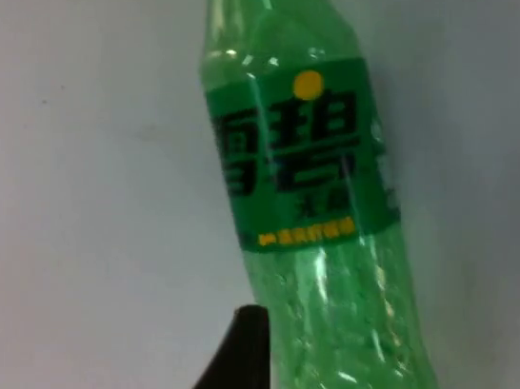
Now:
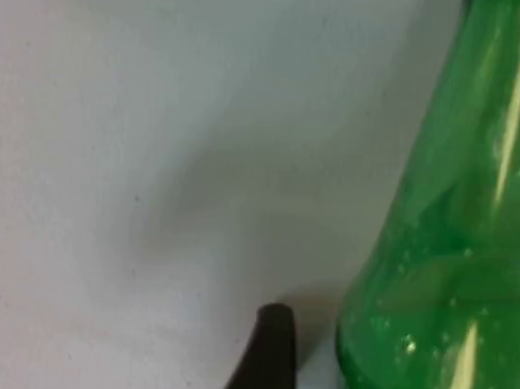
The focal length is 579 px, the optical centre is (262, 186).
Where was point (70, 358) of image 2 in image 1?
[114, 144]
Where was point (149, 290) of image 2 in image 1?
[146, 104]
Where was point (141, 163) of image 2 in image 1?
[135, 43]
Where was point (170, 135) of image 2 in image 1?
[146, 28]
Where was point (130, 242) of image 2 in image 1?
[135, 82]
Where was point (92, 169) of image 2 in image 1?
[115, 50]
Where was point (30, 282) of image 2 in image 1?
[93, 108]
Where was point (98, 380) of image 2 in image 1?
[129, 154]
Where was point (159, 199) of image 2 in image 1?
[145, 59]
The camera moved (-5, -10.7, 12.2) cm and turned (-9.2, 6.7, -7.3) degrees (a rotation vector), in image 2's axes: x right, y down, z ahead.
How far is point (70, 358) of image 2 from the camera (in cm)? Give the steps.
Same point in image 1: (114, 144)
Lens distortion: small
With the camera's turn undone = (114, 144) rotated by (9.2, -6.7, 7.3) degrees = (47, 21)
Shift in y = 21 − 358 = -337 px
Pixels from centre = 21 − 186 = -165 px
Depth = (focal length × move down − pixels from centre × move ahead) ÷ shift = (579 × (-10.7) − (-165) × 12.2) ÷ (-337) = (-6195.3 − (-2013)) ÷ (-337) = -4182.3 ÷ (-337) = 12.4 cm
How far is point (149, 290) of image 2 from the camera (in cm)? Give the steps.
Same point in image 1: (146, 104)
Lens distortion: small
With the camera's turn undone = (146, 104) rotated by (9.2, -6.7, 7.3) degrees = (86, -18)
Shift in y = -18 − 290 = -308 px
Pixels from centre = -18 − 186 = -204 px
Depth = (focal length × move down − pixels from centre × move ahead) ÷ shift = (579 × (-10.7) − (-204) × 12.2) ÷ (-308) = (-6195.3 − (-2488.8)) ÷ (-308) = -3706.5 ÷ (-308) = 12.0 cm
